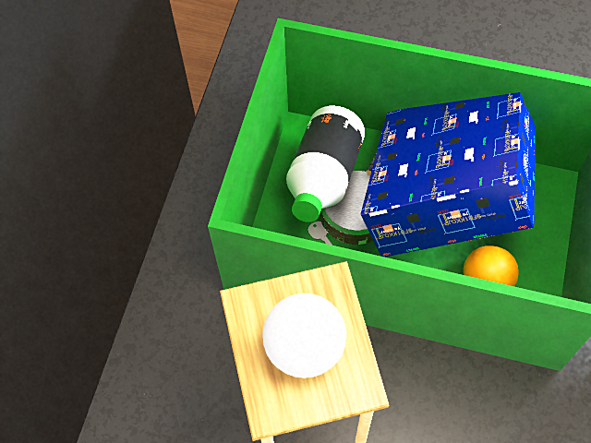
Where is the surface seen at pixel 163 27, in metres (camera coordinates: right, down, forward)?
(-0.226, -0.334, 1.499)

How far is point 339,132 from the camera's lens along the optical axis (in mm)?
967

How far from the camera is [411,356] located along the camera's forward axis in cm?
95.5

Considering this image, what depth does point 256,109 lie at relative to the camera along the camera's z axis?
0.898 meters

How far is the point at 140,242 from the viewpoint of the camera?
5.391 ft

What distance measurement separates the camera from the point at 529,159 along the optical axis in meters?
0.908

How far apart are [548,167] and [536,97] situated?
13.7cm

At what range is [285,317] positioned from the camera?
0.589 meters

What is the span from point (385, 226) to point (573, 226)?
0.830 feet

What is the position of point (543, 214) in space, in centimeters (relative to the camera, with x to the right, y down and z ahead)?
(29.1, -0.8, 102.4)

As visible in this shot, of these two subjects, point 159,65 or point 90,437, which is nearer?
point 90,437

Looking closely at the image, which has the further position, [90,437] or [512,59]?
[512,59]

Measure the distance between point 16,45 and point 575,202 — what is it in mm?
675

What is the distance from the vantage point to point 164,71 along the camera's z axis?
1558 millimetres

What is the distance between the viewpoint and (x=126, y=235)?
155.4 cm

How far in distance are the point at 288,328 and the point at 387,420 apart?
0.381 metres
